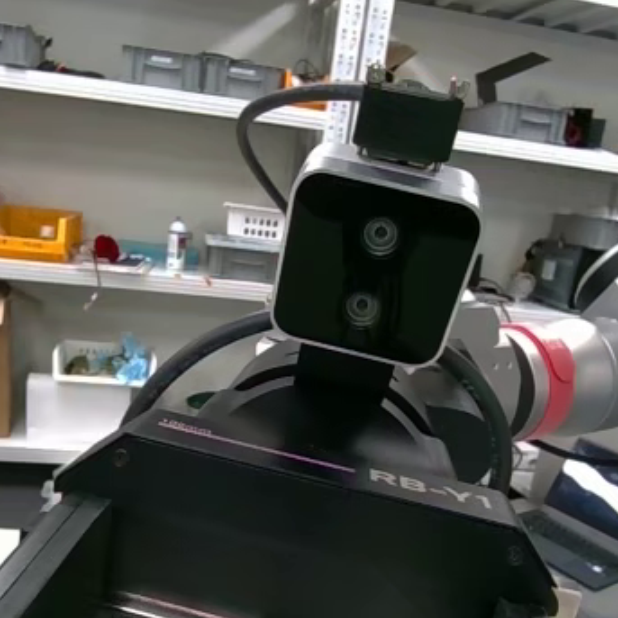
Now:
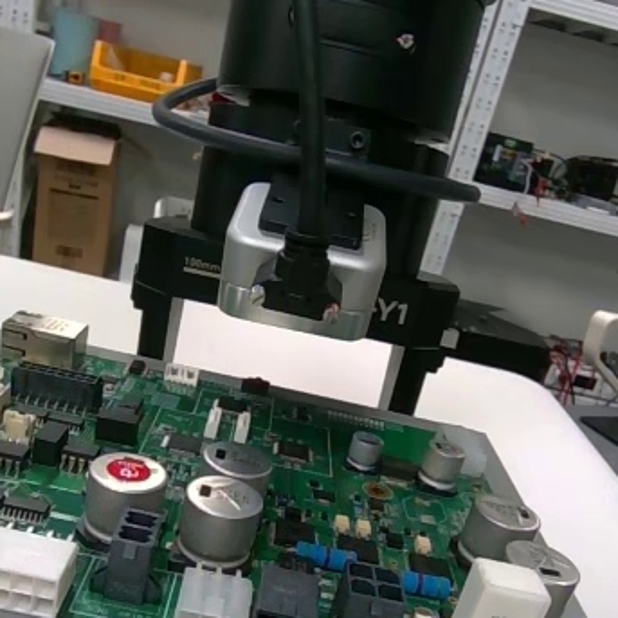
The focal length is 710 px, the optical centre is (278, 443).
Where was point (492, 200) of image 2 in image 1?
hidden
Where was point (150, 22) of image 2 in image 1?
[24, 177]
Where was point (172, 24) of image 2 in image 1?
[46, 177]
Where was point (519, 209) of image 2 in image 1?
hidden
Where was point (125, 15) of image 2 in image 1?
out of view
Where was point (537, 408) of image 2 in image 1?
hidden
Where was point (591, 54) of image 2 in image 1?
hidden
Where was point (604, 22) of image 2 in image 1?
hidden
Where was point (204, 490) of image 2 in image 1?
out of view
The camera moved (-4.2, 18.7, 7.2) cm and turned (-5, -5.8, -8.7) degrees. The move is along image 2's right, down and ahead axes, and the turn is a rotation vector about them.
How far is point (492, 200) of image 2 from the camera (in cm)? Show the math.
In image 1: hidden, so can't triangulate
Depth by eye ~ 237.2 cm
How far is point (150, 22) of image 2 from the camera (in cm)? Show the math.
In image 1: (24, 177)
Lens distortion: too large to triangulate
Depth by eye ~ 249.7 cm
